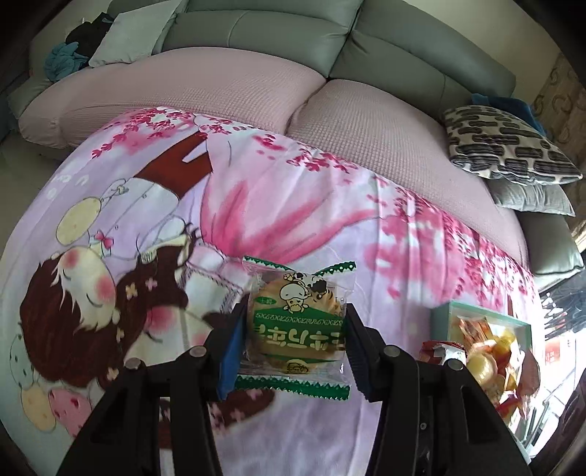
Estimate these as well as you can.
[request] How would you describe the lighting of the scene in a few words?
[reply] Bright and fairly even
[request] what is distance of point (196, 214) to the camera
Tell me briefly.
[reply] Depth: 198 millimetres.
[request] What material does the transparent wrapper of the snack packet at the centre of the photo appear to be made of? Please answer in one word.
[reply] Plastic
[request] Looking at this photo, what's the depth of the box at (442, 324)? Tell me briefly.
[reply] 187 millimetres.
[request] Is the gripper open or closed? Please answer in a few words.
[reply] Partly open, around the packet
[request] Between the spot at (293, 322) and the pink cartoon blanket at (293, 204), what's closest to the camera? Tell me briefly.
[reply] the spot at (293, 322)
[request] depth of point (319, 422)
Tell me briefly.
[reply] I'd estimate 142 millimetres.
